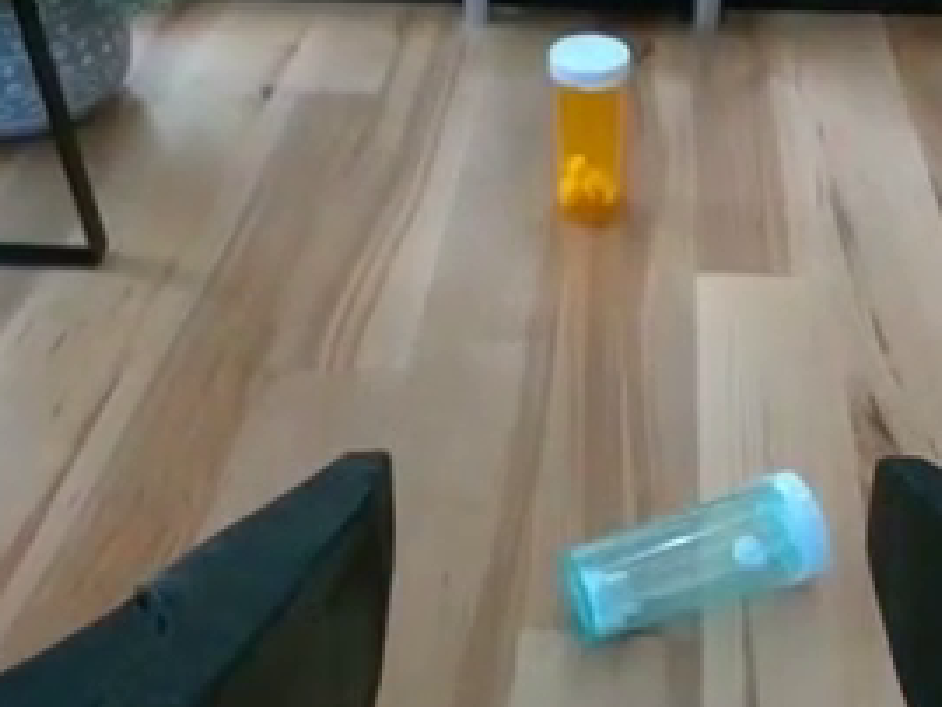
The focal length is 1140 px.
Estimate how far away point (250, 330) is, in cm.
36.4
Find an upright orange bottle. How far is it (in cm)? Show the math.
Location: (590, 127)
Endpoints: (590, 33), (590, 218)
Size in pixels = 218 - 33 = 185 px
Real size ≈ 6.5 cm
Depth = focal length * real size / size in pixels = 1140 * 6.5 / 185 = 40.1 cm
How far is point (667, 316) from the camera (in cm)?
36.7
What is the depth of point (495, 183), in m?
0.43
